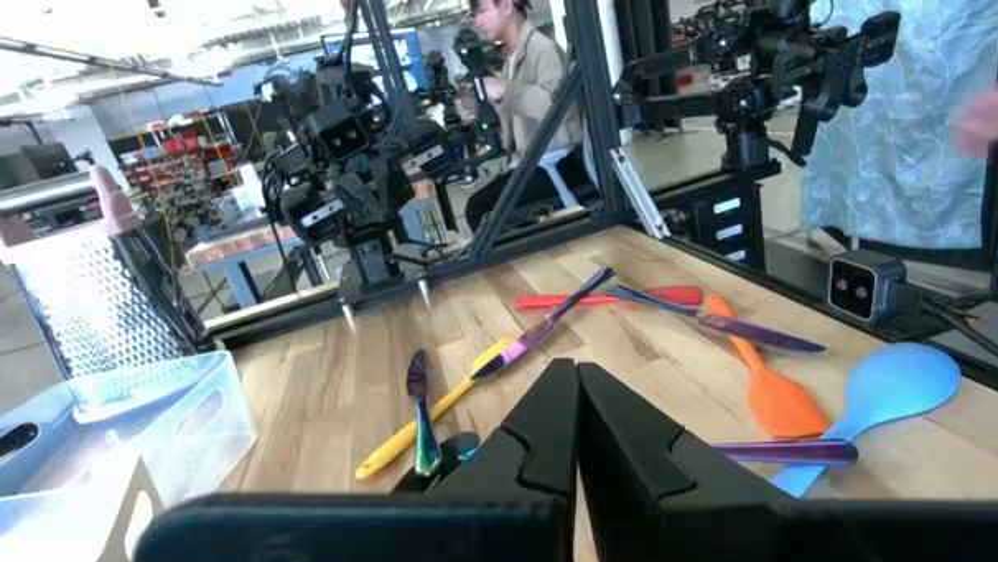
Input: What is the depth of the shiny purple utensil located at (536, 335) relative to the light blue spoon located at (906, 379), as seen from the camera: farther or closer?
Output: Farther.
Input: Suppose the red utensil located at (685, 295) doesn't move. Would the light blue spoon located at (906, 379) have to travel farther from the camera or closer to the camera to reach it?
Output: Farther.
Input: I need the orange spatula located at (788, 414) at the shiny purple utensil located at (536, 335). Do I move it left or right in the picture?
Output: Left.
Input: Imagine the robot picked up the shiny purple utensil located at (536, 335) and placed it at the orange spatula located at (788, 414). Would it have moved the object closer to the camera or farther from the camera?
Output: Closer.
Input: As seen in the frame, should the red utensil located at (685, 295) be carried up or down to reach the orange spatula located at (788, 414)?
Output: Down.
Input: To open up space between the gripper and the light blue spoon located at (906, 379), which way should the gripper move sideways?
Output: Left.
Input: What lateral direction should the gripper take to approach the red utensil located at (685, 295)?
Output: Right.
